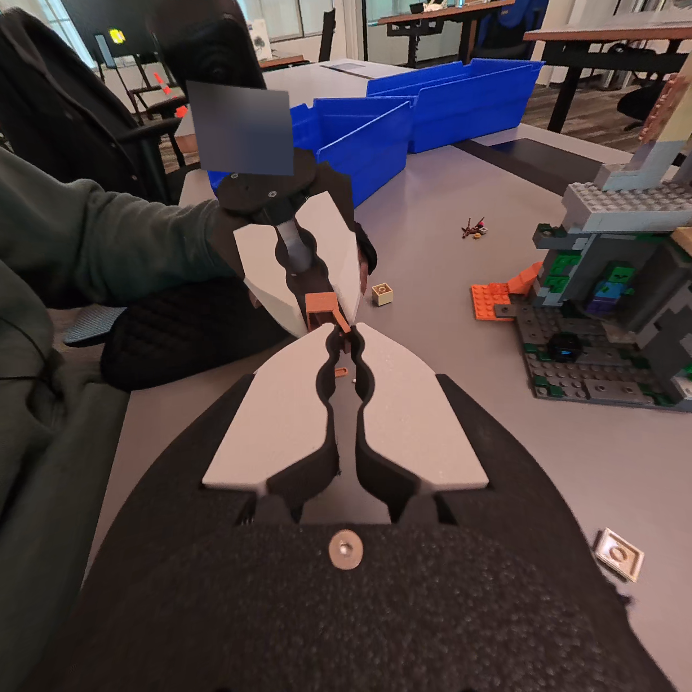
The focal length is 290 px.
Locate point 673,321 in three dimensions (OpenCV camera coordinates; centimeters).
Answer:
(22.0, -1.6, 19.5)

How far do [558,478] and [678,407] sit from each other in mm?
100

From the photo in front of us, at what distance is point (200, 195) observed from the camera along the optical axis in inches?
22.05

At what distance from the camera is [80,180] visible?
0.993 feet

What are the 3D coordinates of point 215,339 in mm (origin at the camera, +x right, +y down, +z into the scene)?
(-116, -6, 259)

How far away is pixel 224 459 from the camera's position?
0.224 feet

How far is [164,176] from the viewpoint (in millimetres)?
1047

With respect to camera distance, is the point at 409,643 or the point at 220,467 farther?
the point at 220,467

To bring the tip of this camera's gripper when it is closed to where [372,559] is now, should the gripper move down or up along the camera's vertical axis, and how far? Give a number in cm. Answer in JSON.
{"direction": "down", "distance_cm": 4.4}

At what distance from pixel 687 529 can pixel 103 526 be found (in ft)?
1.087

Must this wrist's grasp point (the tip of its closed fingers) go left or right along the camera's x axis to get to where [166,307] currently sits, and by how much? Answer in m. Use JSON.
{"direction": "left", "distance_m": 0.185}

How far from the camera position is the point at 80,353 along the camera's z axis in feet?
1.243

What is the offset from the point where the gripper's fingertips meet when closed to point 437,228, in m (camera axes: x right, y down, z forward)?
(0.121, -0.147, 0.241)

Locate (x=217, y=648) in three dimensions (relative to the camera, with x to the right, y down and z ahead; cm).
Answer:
(-1.8, 4.1, 4.0)

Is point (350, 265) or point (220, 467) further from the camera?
point (350, 265)

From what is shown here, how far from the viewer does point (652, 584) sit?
13.9 centimetres

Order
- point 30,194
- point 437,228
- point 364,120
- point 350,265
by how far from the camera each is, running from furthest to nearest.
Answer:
1. point 364,120
2. point 437,228
3. point 30,194
4. point 350,265

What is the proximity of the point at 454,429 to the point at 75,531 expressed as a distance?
0.233 meters

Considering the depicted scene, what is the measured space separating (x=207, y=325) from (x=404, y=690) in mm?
280

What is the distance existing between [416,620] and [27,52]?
1523 millimetres

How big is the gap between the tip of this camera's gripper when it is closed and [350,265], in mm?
40

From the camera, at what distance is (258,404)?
0.084 metres

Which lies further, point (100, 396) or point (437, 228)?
point (437, 228)

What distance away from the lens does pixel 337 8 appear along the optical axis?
4828 mm

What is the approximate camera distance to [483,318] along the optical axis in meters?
0.264

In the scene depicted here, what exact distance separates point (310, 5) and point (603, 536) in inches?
290.89

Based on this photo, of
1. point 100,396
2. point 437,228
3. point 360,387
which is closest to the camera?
point 360,387
